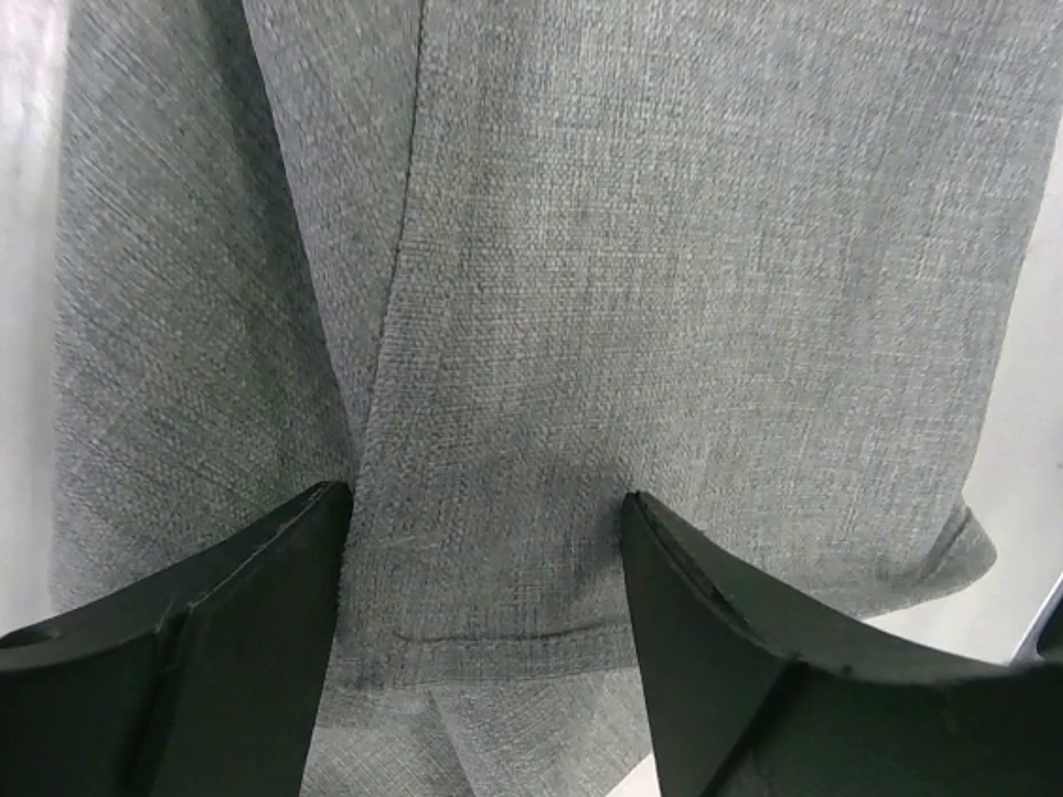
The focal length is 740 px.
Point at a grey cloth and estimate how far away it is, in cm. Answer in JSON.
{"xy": [503, 245], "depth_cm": 12.9}
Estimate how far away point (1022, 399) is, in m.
0.220
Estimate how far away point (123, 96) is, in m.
0.111
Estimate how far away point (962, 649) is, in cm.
27.0
